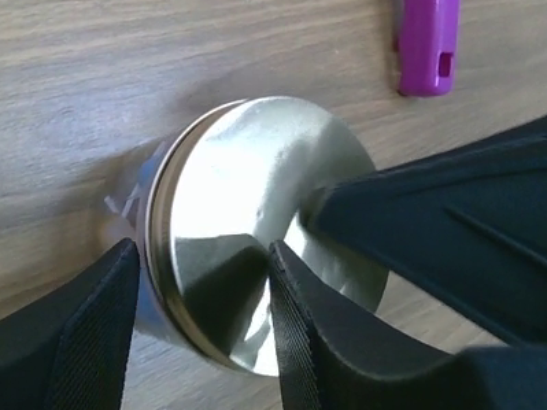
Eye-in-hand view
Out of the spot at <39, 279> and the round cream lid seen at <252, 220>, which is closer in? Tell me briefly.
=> Pretty sure it's the round cream lid seen at <252, 220>.
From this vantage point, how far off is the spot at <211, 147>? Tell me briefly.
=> 145 millimeters from the camera.
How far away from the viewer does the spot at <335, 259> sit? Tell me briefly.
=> That's 167 millimeters.
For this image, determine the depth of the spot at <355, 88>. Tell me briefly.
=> About 272 millimeters.
